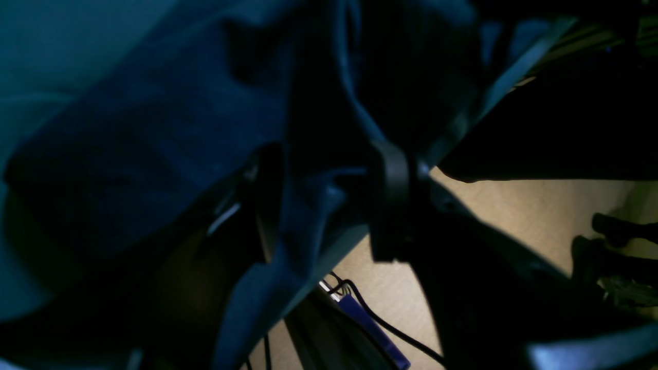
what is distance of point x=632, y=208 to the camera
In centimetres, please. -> ~155.3 cm
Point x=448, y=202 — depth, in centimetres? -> ~7.6 cm
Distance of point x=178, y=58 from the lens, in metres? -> ~0.148 m
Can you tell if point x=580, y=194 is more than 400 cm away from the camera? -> No
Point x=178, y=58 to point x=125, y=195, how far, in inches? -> ~3.0 in
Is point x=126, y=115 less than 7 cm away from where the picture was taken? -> No
